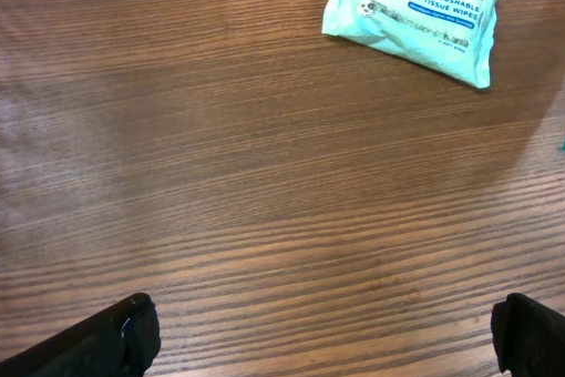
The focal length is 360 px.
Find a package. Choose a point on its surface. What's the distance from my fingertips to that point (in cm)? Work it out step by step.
Where the fingertips would meet: pixel (327, 312), depth ≈ 9.5 cm
Package: pixel (424, 22), depth ≈ 24.8 cm
Ahead = object depth − fingertip depth = 24.8 − 9.5 = 15.3 cm
Right of the fingertips ≈ 6.6 cm
Down from the fingertips ≈ -14.6 cm
Straight-line distance = √(ahead² + right² + down²) = √(15.3² + 6.6² + (-14.6)²) = 22.2 cm
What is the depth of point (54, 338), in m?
0.068
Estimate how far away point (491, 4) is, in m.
0.255
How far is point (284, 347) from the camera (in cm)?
25.0
